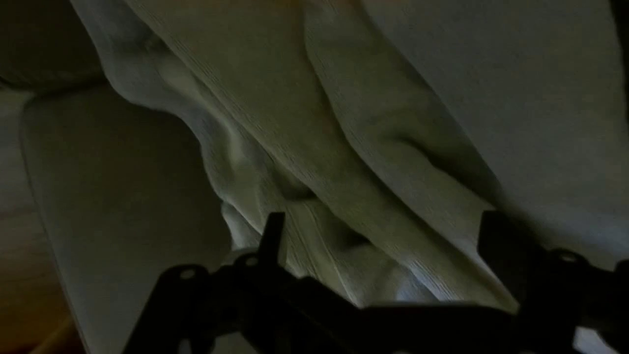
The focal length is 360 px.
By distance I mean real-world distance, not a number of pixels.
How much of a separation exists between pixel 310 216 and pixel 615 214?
0.218 m

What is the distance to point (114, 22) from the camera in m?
0.324

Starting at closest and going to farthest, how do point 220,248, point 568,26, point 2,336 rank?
1. point 568,26
2. point 220,248
3. point 2,336

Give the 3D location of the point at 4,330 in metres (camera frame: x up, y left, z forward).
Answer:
(-0.402, 0.828, 0.958)

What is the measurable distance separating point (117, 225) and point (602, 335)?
409 mm

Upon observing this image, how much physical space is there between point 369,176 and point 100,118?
0.916 feet

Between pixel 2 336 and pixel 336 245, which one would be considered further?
pixel 2 336

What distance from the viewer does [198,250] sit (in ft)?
1.249

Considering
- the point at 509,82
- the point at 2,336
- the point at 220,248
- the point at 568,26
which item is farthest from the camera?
the point at 2,336

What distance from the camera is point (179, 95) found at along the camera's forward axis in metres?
0.331

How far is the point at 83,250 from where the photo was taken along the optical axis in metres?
0.400

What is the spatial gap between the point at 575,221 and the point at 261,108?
0.842ft

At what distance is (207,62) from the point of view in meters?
0.296

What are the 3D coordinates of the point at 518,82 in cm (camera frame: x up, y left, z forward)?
(7.1, -14.7, 26.3)

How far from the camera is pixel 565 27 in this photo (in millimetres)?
239

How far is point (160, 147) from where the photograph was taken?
364 mm

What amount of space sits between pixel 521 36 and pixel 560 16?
24 mm

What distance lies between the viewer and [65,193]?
1.279 feet

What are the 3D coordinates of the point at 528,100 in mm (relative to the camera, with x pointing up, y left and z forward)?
(58, -154, 263)

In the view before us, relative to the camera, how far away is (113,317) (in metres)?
0.415

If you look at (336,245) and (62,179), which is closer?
(336,245)

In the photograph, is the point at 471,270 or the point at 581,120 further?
the point at 471,270

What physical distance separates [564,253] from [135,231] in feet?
1.268
